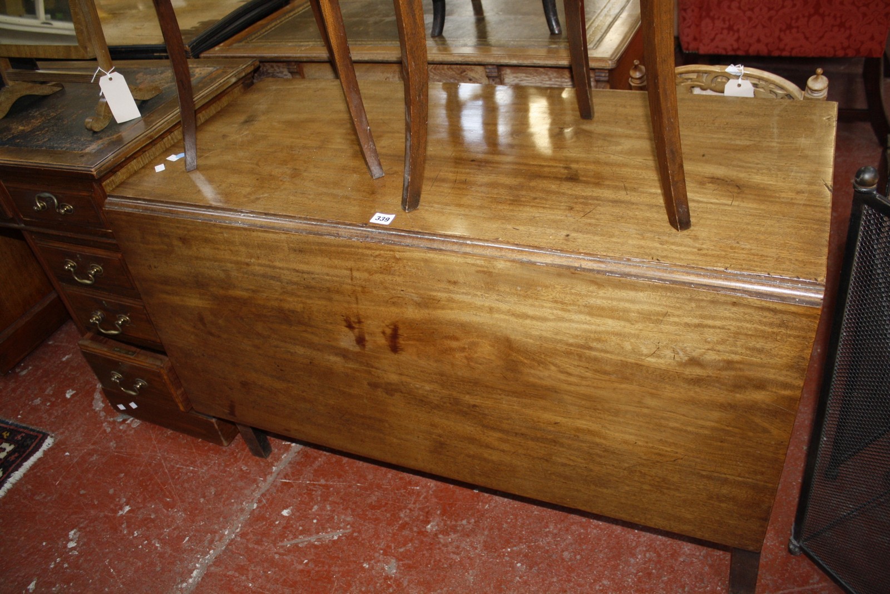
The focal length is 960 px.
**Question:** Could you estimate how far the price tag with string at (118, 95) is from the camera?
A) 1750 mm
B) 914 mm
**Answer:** A

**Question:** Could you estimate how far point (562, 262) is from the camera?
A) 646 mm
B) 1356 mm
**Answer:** B

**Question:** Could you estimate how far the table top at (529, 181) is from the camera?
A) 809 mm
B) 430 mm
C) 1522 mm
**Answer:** C

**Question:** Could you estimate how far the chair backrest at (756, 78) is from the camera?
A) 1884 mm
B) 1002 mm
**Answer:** A

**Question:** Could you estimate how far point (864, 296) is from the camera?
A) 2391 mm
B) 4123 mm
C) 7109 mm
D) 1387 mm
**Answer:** D

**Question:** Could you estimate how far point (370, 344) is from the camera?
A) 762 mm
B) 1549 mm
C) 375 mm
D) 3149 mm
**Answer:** B

